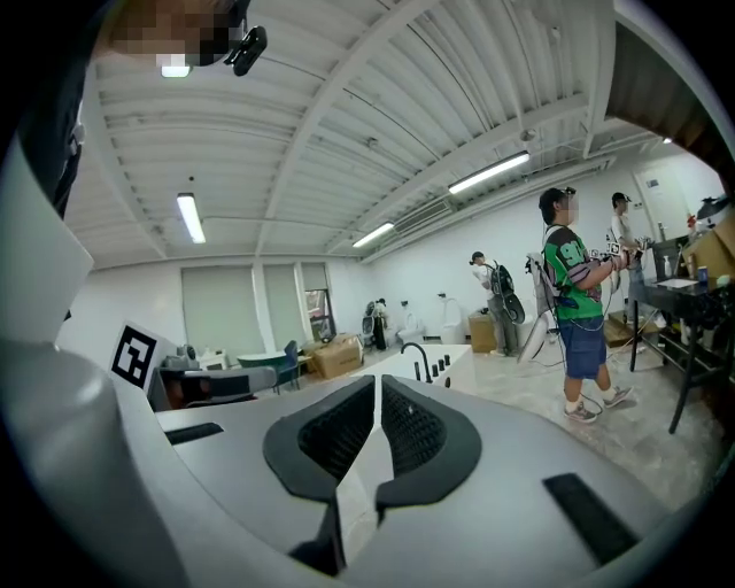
**Need depth of the spot at pixel 361,295 from the camera. (in cm)**
Its depth is about 507 cm.

**Need depth of the spot at pixel 494,217 from the camera. (in cm)**
Its depth is about 289 cm.

**Need depth of the spot at pixel 311,318 from the camera. (in cm)**
Its depth is about 431 cm.

**Need depth of the spot at pixel 357,250 from the camera. (in cm)**
Its depth is about 498 cm.

**Need depth of the spot at pixel 360,357 from the camera. (in cm)**
Its depth is about 321 cm.

**Need depth of the spot at pixel 493,183 from the camera. (in cm)**
Its depth is about 255 cm.

**Depth of the spot at pixel 521,380 from the viewer (cm)?**
That's 146 cm.

